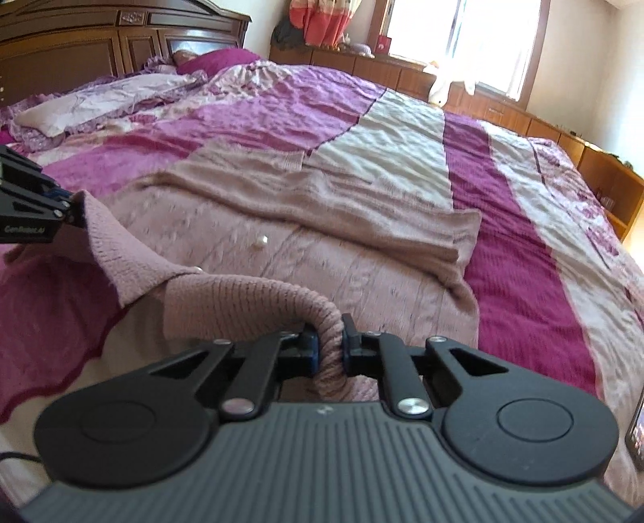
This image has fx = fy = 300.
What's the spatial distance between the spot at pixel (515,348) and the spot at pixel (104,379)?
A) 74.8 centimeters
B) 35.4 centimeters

B

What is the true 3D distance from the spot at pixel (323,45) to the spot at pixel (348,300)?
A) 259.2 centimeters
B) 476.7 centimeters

A

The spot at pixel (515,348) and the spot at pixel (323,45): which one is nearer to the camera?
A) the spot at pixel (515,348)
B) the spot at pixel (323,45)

A

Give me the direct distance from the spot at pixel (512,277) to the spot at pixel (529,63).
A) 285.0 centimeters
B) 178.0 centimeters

A

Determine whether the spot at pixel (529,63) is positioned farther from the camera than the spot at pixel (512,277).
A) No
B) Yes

B

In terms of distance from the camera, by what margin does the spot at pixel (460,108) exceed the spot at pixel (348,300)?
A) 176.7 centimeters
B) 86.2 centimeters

A

